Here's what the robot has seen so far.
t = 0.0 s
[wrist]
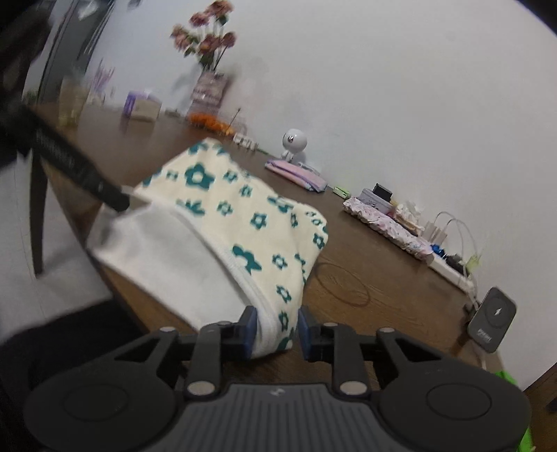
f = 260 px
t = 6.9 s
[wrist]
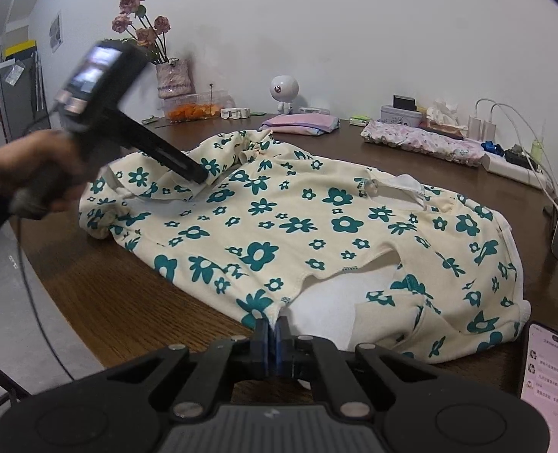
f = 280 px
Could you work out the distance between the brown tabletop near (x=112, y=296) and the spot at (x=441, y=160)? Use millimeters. approx 518mm
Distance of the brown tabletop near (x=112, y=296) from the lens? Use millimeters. The brown tabletop near (x=112, y=296) sits about 194mm away.
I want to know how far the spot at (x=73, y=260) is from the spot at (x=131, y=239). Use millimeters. Looks like 77mm.
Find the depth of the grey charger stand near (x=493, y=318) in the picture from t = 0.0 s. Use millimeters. Its depth is about 235mm.
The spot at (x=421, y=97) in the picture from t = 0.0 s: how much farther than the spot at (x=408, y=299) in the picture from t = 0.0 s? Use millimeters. That's about 259mm.
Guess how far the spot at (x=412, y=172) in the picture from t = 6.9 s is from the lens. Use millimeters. 390mm, roughly.
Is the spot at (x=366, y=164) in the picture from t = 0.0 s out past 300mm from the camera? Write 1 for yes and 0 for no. 1
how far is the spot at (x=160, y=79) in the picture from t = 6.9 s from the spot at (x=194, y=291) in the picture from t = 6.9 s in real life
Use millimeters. It comes to 975mm.
